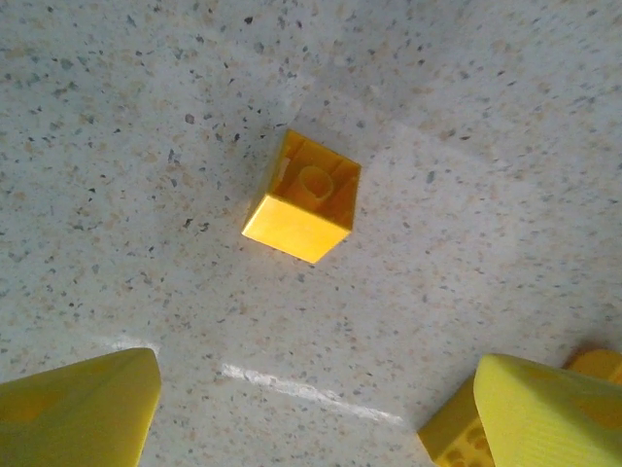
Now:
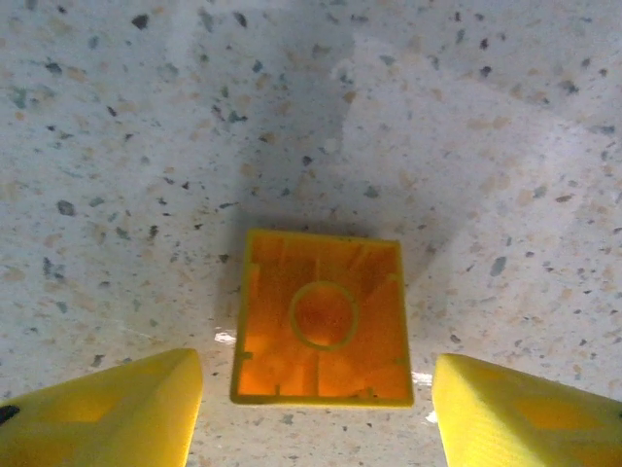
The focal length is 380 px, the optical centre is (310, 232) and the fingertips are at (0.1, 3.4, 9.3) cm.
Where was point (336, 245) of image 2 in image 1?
[329, 155]
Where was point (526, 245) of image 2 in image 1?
[445, 165]
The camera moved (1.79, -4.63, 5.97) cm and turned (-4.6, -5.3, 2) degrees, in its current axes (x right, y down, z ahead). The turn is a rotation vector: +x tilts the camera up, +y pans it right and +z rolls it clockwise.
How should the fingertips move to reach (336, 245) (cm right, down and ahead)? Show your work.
In image 1: (329, 155)
Lens distortion: small
Without the rotation = (329, 155) rotated by (4.6, 5.3, -2) degrees = (362, 121)
Parallax in y = 121 - 245 = -124 px
Pixels from centre = 121 - 232 = -111 px
Depth = (focal length * move down - pixels from centre * move ahead) / parallax = (380 * (-4.63) - (-111) * 5.97) / (-124) = (-1759.4 - (-662.67)) / (-124) = -1096.73 / (-124) = 8.8 cm
Right of the camera = (x - centre x) * depth / focal length = (336 - 310) * 8.8 / 380 = 0.6 cm
Down from the camera = (y - centre y) * depth / focal length = (245 - 232) * 8.8 / 380 = 0.3 cm
From the fingertips = (right, down, depth) - fingertips = (0.6, 0.3, 8.8) - (0.1, 3.4, 9.3) = (0.5, -3.1, -0.5) cm
If I closed now, would that point be between the fingertips? no
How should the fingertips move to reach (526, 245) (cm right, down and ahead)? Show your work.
In image 1: (445, 165)
Lens distortion: small
Without the rotation = (445, 165) rotated by (4.6, 5.3, -2) degrees = (486, 124)
Parallax in y = 124 - 245 = -121 px
Pixels from centre = 124 - 232 = -108 px
Depth = (focal length * move down - pixels from centre * move ahead) / parallax = (380 * (-4.63) - (-108) * 5.97) / (-121) = (-1759.4 - (-644.76)) / (-121) = -1114.64 / (-121) = 9.2 cm
Right of the camera = (x - centre x) * depth / focal length = (526 - 310) * 9.2 / 380 = 5.2 cm
Down from the camera = (y - centre y) * depth / focal length = (245 - 232) * 9.2 / 380 = 0.3 cm
From the fingertips = (right, down, depth) - fingertips = (5.2, 0.3, 9.2) - (0.1, 3.4, 9.3) = (5.1, -3.1, -0.1) cm
If I closed now, would that point be between the fingertips? no
